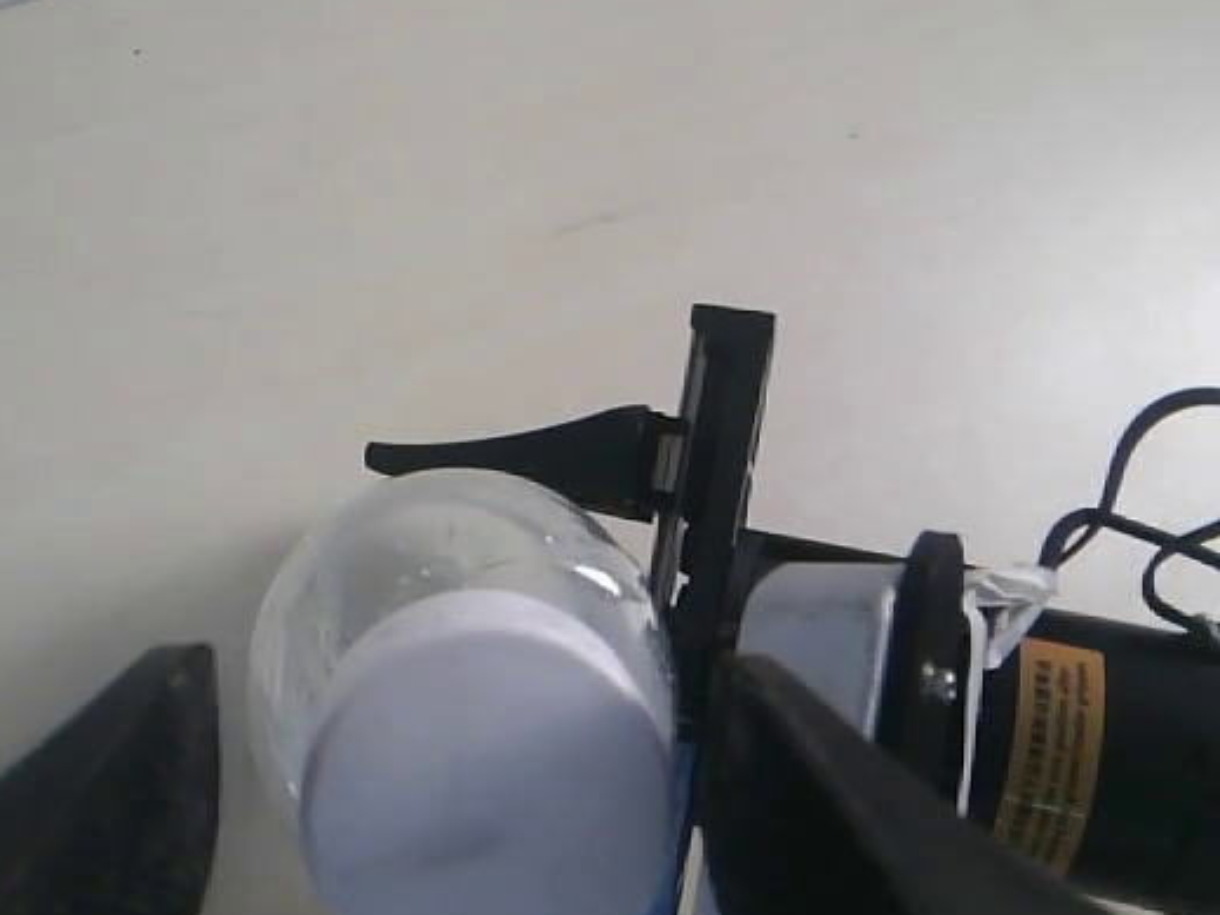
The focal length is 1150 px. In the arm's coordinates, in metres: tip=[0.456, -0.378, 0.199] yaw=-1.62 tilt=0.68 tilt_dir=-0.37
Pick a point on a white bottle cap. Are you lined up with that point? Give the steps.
White bottle cap: at (480, 798)
Spot straight below the gripper: (479, 736)
Error right in the image ≈ -0.001 m
Error up in the image ≈ -0.005 m
Image right, in the arm's axes = (cos(yaw), sin(yaw)) = (cos(-1.62), sin(-1.62)) = (-0.049, -0.999)
Image up, in the arm's axes = (-sin(yaw), cos(yaw)) = (0.999, -0.049)
Move = error right × image right + error up × image up = -0.001 × (-0.049, -0.999) + (-0.005) × (0.999, -0.049) = (-0.005, 0.001) m
New position = tip + move = (0.456, -0.378) + (-0.005, 0.001) = (0.451, -0.377) m
Distance to move = √((-0.005)² + 0.001²) = 0.005 m
Lined up (within 0.02 m)? 0.005 < 0.02, so yes
